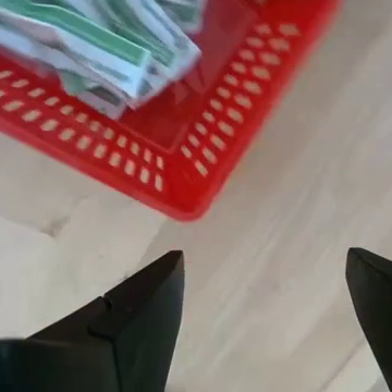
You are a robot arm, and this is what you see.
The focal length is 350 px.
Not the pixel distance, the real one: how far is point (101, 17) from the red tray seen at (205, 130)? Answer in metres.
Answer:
In the real scene, point (101, 17) and the red tray seen at (205, 130) are separated by 0.064 m, point to point.
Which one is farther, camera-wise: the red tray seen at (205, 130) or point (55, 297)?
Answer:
Looking at the red tray seen at (205, 130) and point (55, 297), the one further back is point (55, 297).
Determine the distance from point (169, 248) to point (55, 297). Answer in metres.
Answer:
Point (169, 248) and point (55, 297) sit about 0.074 m from each other.
